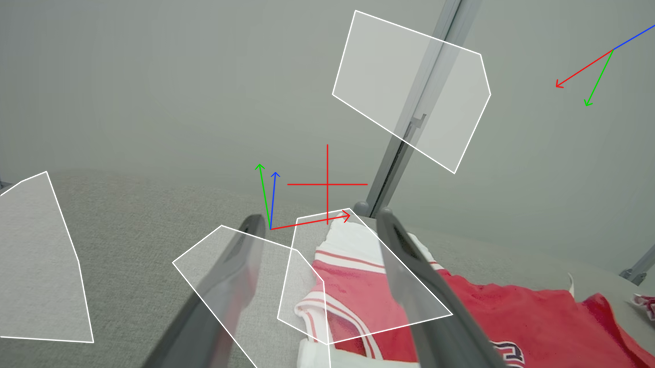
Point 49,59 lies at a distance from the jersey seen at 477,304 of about eighty-nine centimetres.
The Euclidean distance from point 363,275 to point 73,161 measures seventy-eight centimetres.
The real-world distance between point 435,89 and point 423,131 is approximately ten centimetres.
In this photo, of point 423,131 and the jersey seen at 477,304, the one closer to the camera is the jersey seen at 477,304.
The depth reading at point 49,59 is fifty-eight centimetres.
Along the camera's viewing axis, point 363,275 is twenty-eight centimetres out.
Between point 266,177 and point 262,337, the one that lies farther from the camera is point 266,177.
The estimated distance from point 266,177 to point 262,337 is fifty-five centimetres.
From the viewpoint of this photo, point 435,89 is sixty-six centimetres away.
